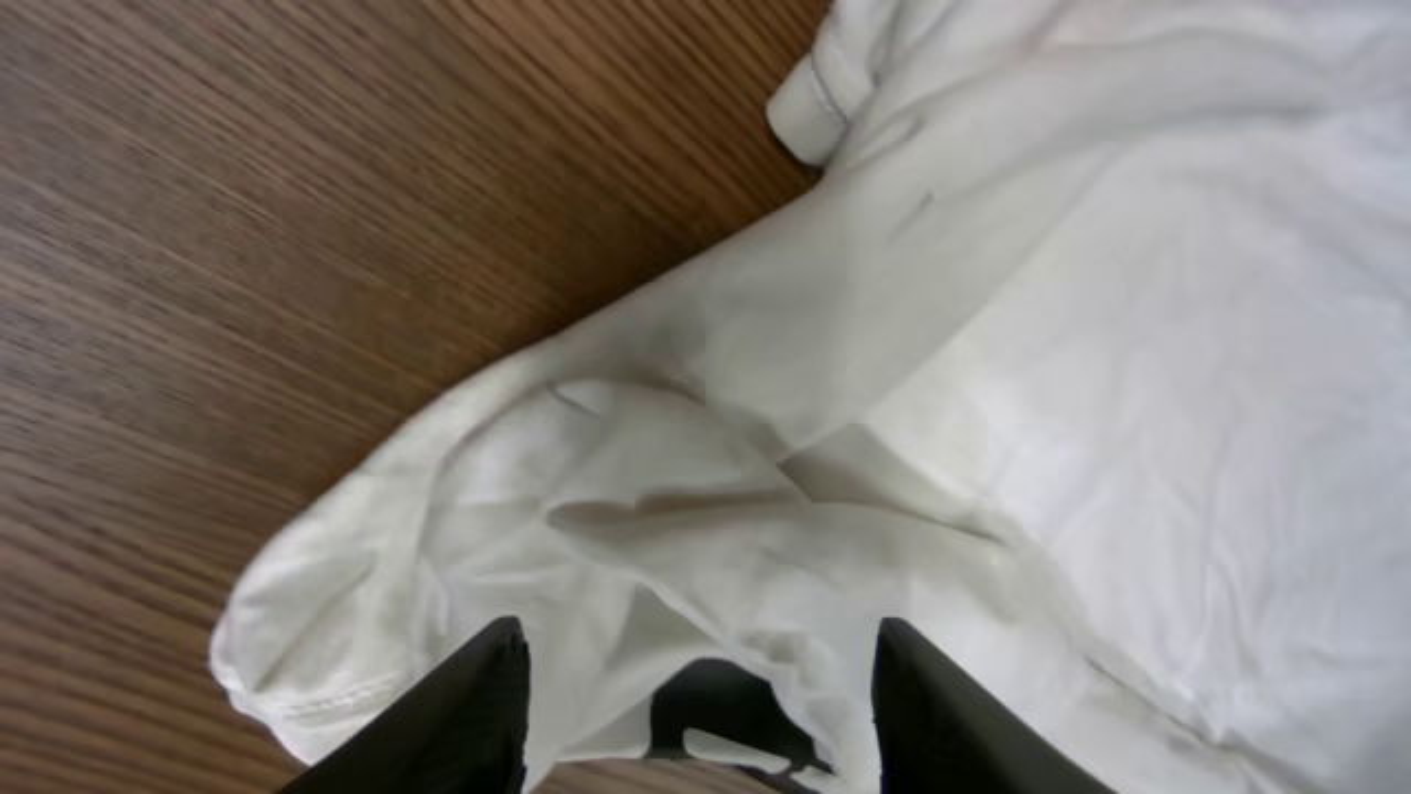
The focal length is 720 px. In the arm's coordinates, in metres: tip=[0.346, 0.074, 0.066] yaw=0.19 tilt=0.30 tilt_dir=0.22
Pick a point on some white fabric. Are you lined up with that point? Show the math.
White fabric: pixel (757, 433)
Going straight down, the gripper lands at: (617, 441)
Offset right in the picture ≈ 0.032 m
Offset up in the picture ≈ -0.006 m
Picture right, in the arm's axes = (cos(yaw), sin(yaw)) = (cos(0.19), sin(0.19)) = (0.982, 0.189)
Picture up, in the arm's axes = (-sin(yaw), cos(yaw)) = (-0.189, 0.982)
Move = offset right × picture right + offset up × picture up = 0.032 × (0.982, 0.189) + (-0.006) × (-0.189, 0.982) = (0.033, 0.000) m
New position = tip + move = (0.346, 0.074) + (0.033, 0.000) = (0.379, 0.074) m
Length of the move = √(0.033² + 0.000²) = 0.033 m
Lined up (within 0.02 m)? 0.033 ≥ 0.02, so no
